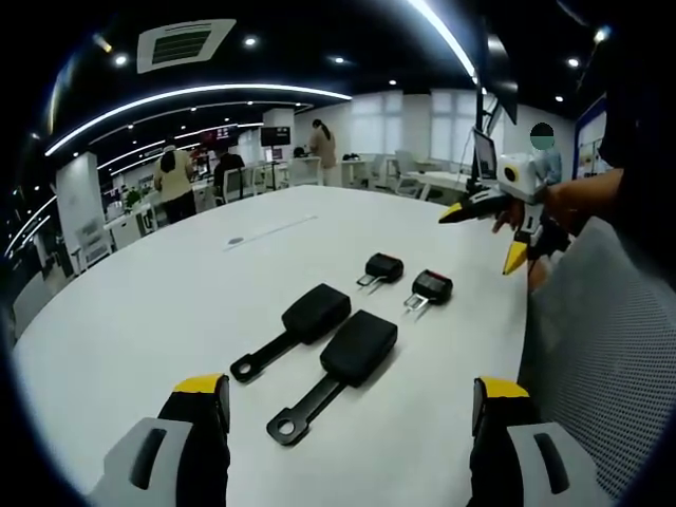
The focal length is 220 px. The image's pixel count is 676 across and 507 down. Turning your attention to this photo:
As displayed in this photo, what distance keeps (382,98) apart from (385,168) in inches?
78.25

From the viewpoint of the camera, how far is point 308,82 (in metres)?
3.593

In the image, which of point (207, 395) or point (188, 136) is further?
point (188, 136)

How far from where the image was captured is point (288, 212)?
2.250 feet

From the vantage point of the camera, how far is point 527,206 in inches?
9.33

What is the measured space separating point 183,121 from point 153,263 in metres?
6.382

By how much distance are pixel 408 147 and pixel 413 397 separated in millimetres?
4926

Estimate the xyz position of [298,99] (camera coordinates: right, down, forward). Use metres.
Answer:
(-1.241, -4.330, 4.448)

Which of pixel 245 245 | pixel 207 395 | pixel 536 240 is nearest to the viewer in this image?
pixel 207 395

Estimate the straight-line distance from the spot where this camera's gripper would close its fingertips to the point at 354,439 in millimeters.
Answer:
90

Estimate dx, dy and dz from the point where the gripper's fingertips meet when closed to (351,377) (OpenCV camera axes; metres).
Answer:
(0.000, 0.038, 0.067)

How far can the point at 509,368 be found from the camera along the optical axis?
0.190 metres

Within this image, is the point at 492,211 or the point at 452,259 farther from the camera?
the point at 452,259

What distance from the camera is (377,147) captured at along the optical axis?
4.549 m

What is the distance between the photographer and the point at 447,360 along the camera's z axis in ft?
0.703

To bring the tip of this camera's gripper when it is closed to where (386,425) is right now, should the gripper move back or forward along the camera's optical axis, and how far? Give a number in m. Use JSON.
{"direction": "forward", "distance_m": 0.043}

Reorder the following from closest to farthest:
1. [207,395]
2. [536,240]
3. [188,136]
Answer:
1. [207,395]
2. [536,240]
3. [188,136]

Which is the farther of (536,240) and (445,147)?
(445,147)

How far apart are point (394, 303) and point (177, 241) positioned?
63.8 centimetres

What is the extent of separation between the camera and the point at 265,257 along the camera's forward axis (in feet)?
1.396

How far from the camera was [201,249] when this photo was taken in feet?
1.549

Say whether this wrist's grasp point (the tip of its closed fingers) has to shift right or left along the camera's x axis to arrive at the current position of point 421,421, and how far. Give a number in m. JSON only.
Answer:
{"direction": "right", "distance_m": 0.063}

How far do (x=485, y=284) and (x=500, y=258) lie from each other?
0.141m

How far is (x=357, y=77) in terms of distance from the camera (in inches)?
135.54

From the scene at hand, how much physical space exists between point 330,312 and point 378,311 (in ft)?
0.240

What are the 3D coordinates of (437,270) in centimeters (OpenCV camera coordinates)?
(16.0, 0.4, 37.3)

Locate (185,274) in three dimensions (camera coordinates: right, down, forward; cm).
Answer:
(-33.3, 1.1, 37.6)
